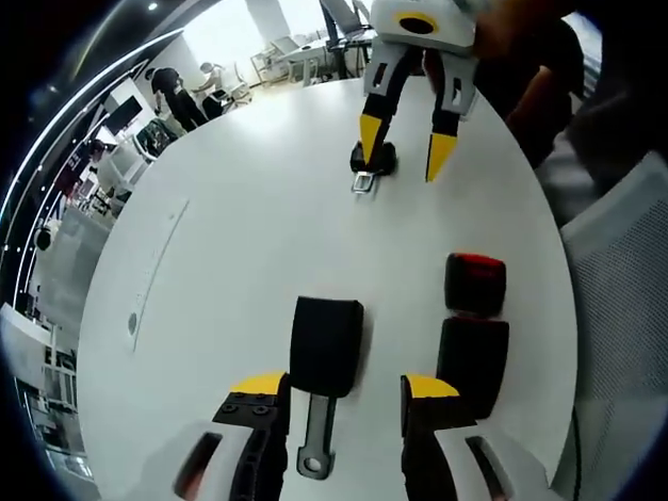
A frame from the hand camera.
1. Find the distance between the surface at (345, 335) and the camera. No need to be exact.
The surface at (345, 335) lies at roughly 149 mm from the camera.
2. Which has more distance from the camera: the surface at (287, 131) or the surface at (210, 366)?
Between the surface at (210, 366) and the surface at (287, 131), the one lying at greater depth is the surface at (287, 131).
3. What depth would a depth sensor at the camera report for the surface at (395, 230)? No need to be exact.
Along the camera's viewing axis, the surface at (395, 230) is 212 mm out.
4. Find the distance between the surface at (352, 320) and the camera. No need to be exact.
The z-distance from the camera to the surface at (352, 320) is 153 mm.
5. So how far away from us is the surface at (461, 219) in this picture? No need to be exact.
In camera coordinates, the surface at (461, 219) has a depth of 200 mm.
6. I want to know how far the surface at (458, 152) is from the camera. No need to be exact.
The surface at (458, 152) lies at roughly 248 mm from the camera.
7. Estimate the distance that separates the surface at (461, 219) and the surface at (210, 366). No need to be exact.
The estimated distance from the surface at (210, 366) to the surface at (461, 219) is 302 mm.
